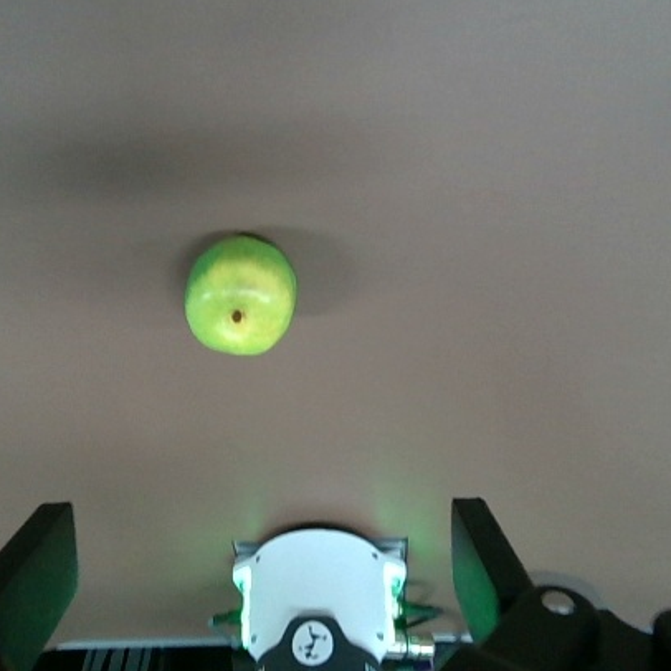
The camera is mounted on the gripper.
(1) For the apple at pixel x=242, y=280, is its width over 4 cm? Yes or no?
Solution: Yes.
